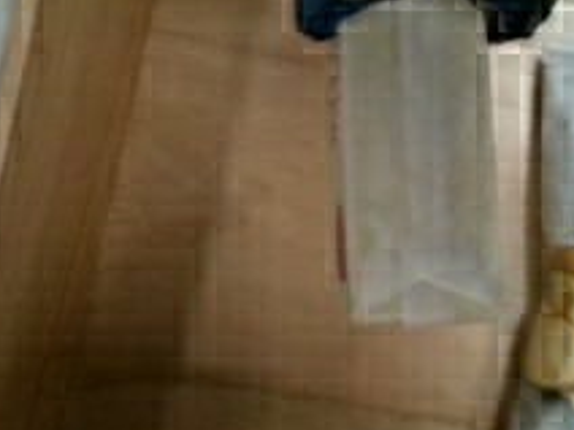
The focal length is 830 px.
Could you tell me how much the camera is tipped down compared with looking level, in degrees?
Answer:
approx. 78 deg
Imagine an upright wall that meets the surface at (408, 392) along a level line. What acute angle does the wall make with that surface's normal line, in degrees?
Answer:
approx. 2 deg
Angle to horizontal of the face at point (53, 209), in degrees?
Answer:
approx. 90 deg
